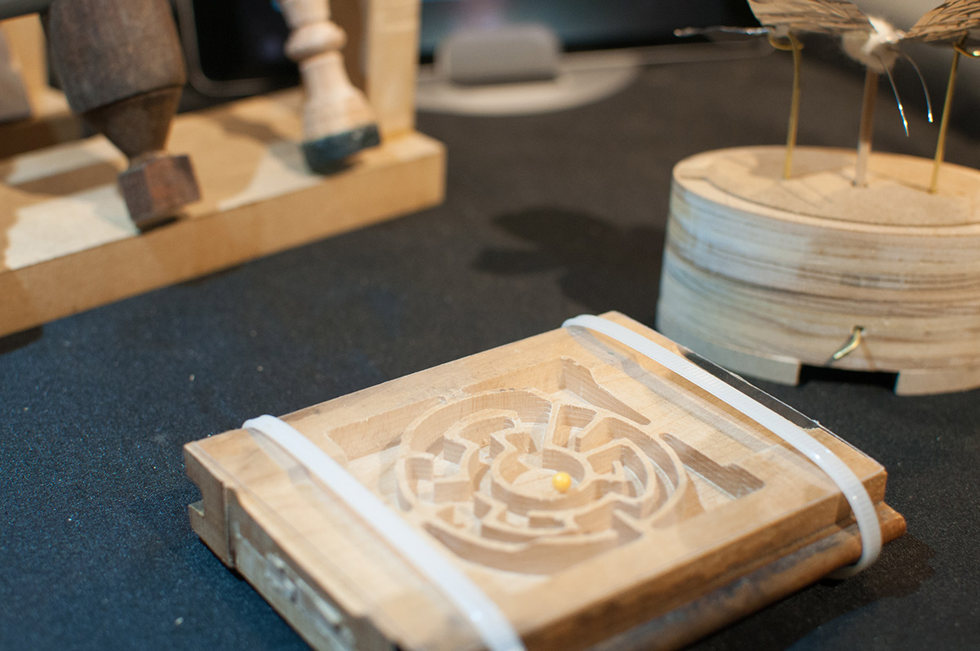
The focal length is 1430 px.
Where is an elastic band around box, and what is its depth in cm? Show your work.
Location: (764, 421)
Opposite edges: (582, 314), (879, 523)
Size in pixels = √((879 - 582)² + (523 - 314)²) = 363 px
True size ≈ 8.7 cm
Distance = focal length · true size / size in pixels = 1430 · 8.7 / 363 = 34.3 cm
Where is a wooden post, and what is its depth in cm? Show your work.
Location: (866, 127)
Opposite edges: (859, 186), (872, 69)
Size in pixels = √((872 - 859)² + (186 - 69)²) = 118 px
True size ≈ 3.4 cm
Distance = focal length · true size / size in pixels = 1430 · 3.4 / 118 = 41.2 cm
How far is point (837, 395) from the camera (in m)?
0.416
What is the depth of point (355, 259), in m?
0.487
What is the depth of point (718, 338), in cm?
42.0
